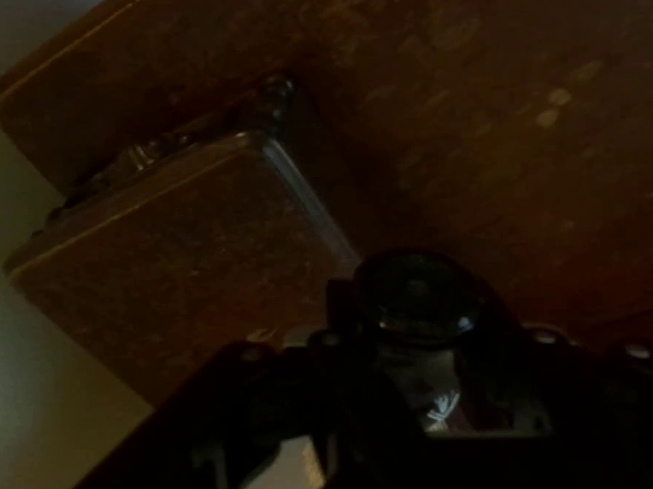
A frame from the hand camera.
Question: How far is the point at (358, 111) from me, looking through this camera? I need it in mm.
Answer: 413 millimeters

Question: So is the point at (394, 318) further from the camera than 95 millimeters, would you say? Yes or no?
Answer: yes

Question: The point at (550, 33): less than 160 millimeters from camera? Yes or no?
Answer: no

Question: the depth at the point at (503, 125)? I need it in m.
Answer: 0.412 meters

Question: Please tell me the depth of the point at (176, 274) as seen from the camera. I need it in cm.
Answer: 36.5 centimeters

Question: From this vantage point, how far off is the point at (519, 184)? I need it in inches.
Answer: 17.5 inches

